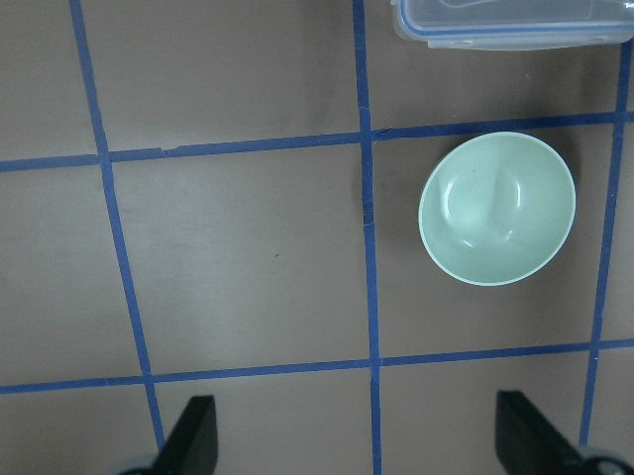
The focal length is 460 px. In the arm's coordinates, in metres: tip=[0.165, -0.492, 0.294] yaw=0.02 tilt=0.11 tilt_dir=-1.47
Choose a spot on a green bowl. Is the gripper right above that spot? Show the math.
Green bowl: pixel (496, 210)
Where the gripper would land: (328, 229)
Gap right in the picture ≈ 0.162 m
Gap up in the picture ≈ 0.016 m
Picture right, in the arm's axes = (cos(yaw), sin(yaw)) = (cos(0.02), sin(0.02)) = (1.000, 0.020)
Picture up, in the arm's axes = (-sin(yaw), cos(yaw)) = (-0.020, 1.000)
Move = gap right × picture right + gap up × picture up = 0.162 × (1.000, 0.020) + 0.016 × (-0.020, 1.000) = (0.162, 0.019) m
Goal = tip + move = (0.165, -0.492) + (0.162, 0.019) = (0.327, -0.473) m
Length of the move = √(0.162² + 0.019²) = 0.163 m
Lined up (within 0.02 m)? 0.163 ≥ 0.02, so no
